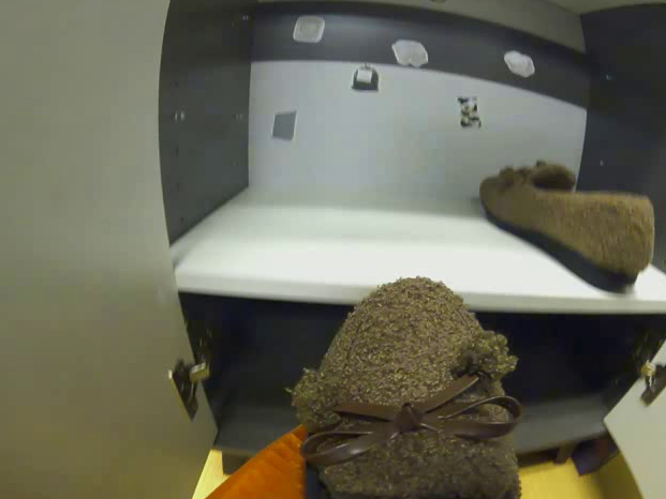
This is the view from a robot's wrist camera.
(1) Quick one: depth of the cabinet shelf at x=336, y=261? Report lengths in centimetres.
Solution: 20.8cm
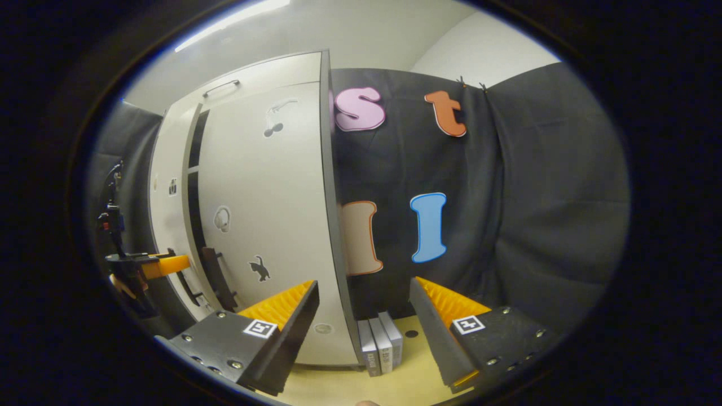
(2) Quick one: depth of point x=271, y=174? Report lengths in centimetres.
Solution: 25.5cm
